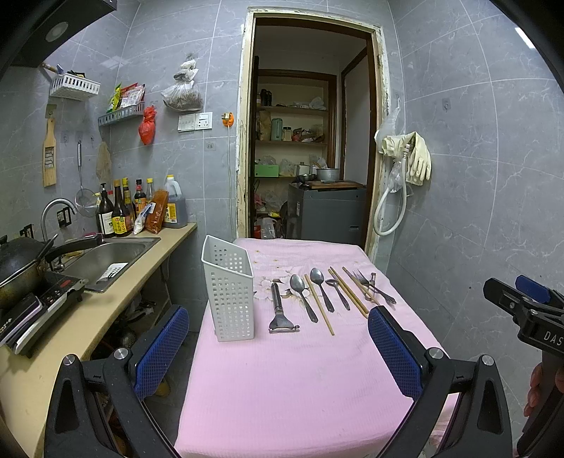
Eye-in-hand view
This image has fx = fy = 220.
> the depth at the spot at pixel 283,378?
29.3 cm.
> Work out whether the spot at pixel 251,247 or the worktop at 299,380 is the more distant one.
The spot at pixel 251,247.
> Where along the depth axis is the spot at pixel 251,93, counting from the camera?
92.4 cm.
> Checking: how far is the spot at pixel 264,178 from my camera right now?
225.9 cm.
